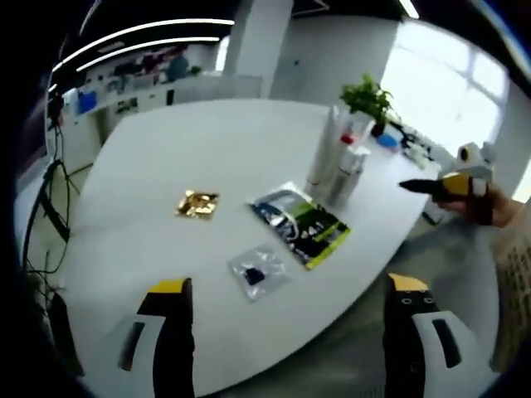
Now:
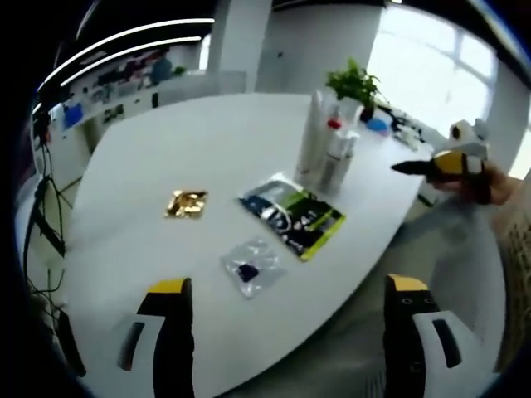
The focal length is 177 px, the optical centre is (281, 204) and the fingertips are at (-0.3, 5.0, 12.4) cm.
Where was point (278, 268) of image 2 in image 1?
[283, 274]
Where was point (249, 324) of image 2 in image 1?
[251, 326]
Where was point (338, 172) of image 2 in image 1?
[348, 186]
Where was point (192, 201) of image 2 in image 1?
[204, 202]
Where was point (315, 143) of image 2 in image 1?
[328, 157]
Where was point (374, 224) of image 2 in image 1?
[378, 239]
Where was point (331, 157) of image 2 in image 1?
[342, 171]
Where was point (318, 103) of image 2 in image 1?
[334, 118]
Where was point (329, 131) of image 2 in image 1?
[342, 146]
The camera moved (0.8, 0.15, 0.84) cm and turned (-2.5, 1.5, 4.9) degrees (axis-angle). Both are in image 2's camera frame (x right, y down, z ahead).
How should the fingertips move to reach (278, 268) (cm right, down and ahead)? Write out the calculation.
Same point in image 1: (283, 274)
Lens distortion: small
Without the rotation = (283, 274) rotated by (2.5, -1.5, -4.9) degrees = (284, 265)
Parallax in x = 284 − 278 = 6 px, too small to triangulate
Depth by eye ≈ 21.2 cm
Right of the camera ≈ -0.5 cm
Down from the camera ≈ 8.1 cm
Offset = (right, down, depth) − fingertips = (-0.5, 8.1, 21.2) − (-0.3, 5.0, 12.4) = (-0.2, 3.1, 8.8) cm
Is that point where the fingertips would close? no
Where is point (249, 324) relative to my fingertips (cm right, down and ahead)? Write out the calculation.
Same point in image 1: (251, 326)
Lens distortion: too large to triangulate
Depth by eye ≈ 15.5 cm
Right of the camera ≈ -3.5 cm
Down from the camera ≈ 13.0 cm
Offset = (right, down, depth) − fingertips = (-3.5, 13.0, 15.5) − (-0.3, 5.0, 12.4) = (-3.2, 8.0, 3.1) cm
Is that point where the fingertips would close? no
